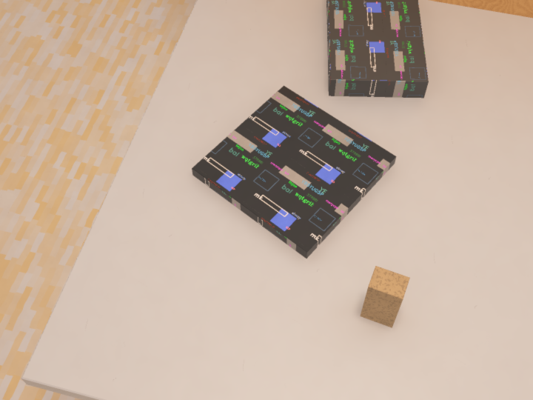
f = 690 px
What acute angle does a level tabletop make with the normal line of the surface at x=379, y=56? 90 degrees
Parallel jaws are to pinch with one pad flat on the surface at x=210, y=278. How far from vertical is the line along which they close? 0 degrees
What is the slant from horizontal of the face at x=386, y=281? 0 degrees
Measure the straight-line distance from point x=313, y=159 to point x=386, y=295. 0.291m
